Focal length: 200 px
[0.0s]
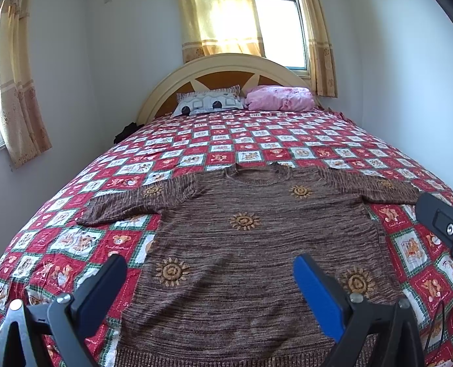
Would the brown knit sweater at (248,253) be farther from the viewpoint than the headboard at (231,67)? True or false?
False.
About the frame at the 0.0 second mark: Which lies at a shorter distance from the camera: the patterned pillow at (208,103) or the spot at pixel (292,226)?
spot at pixel (292,226)
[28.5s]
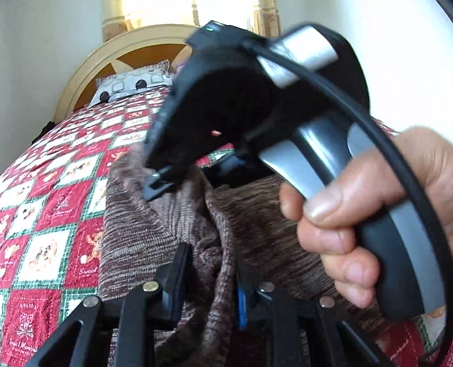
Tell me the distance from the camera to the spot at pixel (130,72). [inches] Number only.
44.2
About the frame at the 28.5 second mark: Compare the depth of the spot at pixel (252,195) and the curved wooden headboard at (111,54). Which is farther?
curved wooden headboard at (111,54)
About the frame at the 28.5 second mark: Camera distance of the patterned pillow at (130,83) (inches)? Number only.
43.5
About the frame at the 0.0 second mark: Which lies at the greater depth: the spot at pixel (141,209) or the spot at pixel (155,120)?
spot at pixel (155,120)
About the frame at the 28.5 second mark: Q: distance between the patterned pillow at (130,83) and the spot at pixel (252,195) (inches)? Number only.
51.8
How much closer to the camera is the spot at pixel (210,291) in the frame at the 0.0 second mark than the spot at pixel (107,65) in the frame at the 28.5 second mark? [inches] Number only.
36.8
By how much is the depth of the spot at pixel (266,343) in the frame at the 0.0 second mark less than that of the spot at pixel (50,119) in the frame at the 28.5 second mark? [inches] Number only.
40.1
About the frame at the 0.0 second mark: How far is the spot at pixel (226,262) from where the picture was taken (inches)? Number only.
11.0
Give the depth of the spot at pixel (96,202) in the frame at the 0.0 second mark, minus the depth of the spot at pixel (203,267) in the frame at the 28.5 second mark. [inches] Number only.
14.0
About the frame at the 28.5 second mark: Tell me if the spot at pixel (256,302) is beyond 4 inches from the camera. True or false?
False.
